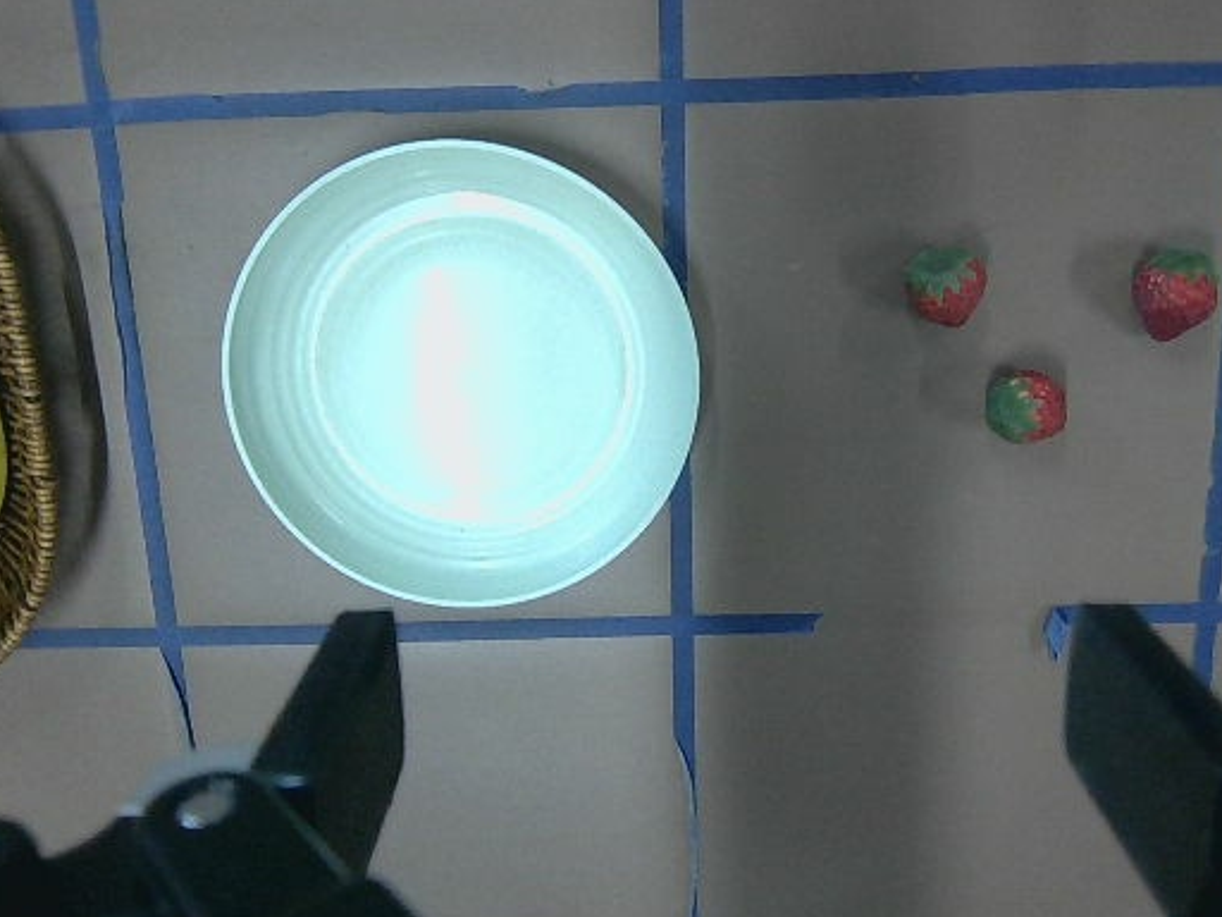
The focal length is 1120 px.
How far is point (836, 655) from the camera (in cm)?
51.2
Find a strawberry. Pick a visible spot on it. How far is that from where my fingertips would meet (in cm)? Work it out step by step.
Where the fingertips would meet: pixel (731, 636), depth: about 15.9 cm
Strawberry: pixel (1170, 285), depth: about 44.5 cm
Forward = object depth - fingertip depth = 44.5 - 15.9 = 28.6 cm
Right of the fingertips: about 19.5 cm
Down from the fingertips: about -7.1 cm
Straight-line distance = sqrt(forward^2 + right^2 + down^2) = sqrt(28.6^2 + 19.5^2 + (-7.1)^2) = 35.3 cm
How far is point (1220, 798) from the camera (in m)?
0.11
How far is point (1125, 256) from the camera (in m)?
0.47
